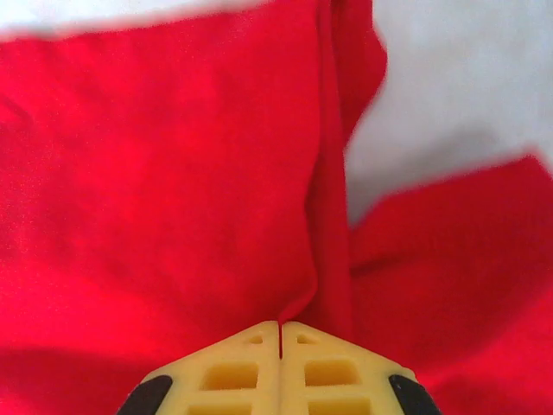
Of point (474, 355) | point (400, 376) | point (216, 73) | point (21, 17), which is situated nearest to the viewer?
point (400, 376)

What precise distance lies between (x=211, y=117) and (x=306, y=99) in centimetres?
4.0

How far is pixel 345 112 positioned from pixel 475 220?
0.204 ft

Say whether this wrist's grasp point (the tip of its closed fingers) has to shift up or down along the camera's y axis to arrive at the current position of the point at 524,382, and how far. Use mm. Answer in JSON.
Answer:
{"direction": "down", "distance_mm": 25}

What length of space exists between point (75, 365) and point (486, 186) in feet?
0.610

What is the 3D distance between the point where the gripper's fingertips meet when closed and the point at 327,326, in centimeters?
3.6

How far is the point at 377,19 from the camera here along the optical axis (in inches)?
5.22

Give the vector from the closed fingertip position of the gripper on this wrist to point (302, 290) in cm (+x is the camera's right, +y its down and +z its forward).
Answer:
(0.9, -0.5, 3.6)

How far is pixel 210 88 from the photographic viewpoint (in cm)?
14.0

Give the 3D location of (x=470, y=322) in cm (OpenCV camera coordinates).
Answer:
(6.8, 3.9, 11.8)

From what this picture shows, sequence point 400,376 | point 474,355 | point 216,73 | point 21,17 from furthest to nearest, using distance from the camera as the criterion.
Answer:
point 21,17 > point 216,73 > point 474,355 > point 400,376

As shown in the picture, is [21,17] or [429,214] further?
[21,17]

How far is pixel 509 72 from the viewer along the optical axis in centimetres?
12.4

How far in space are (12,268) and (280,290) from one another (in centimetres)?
12.5

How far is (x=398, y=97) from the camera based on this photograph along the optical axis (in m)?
0.131

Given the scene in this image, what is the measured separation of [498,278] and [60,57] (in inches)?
8.07

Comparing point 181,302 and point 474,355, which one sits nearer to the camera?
point 474,355

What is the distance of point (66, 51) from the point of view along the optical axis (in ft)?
0.509

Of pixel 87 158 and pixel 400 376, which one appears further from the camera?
pixel 87 158

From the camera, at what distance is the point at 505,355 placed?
0.118 metres

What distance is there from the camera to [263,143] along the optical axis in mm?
136

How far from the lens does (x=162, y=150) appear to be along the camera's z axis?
14.7 centimetres

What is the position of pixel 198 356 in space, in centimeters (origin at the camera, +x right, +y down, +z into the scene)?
(-1.7, 3.1, 7.1)

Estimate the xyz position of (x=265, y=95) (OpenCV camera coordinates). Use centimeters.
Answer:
(-0.4, -4.6, 13.6)

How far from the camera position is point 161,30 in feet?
0.485

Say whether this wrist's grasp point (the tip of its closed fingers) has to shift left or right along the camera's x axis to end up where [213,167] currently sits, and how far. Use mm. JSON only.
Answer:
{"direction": "left", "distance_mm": 27}
